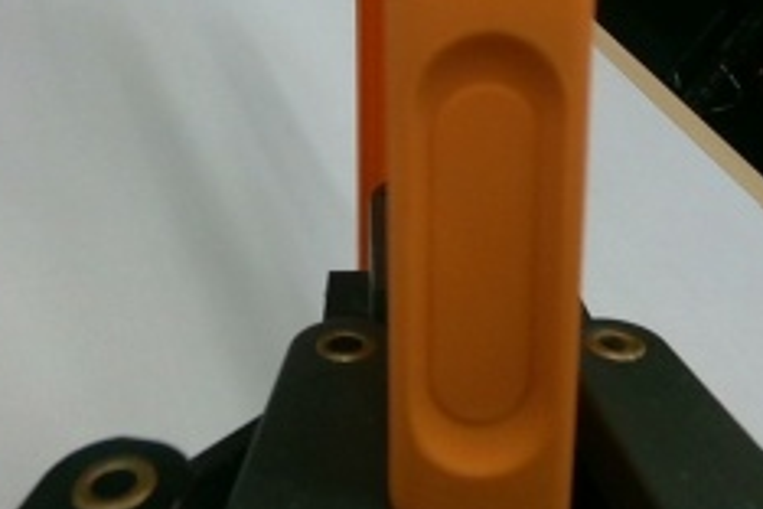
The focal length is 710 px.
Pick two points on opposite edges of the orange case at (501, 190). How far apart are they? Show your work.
Actual size ≈ 1.3 cm
Edges: (388, 186), (580, 194)
Size in the image = √((580 - 388)² + (194 - 186)²) = 192 px
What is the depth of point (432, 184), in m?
0.05
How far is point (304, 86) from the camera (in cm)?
32.9
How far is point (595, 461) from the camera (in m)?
0.06
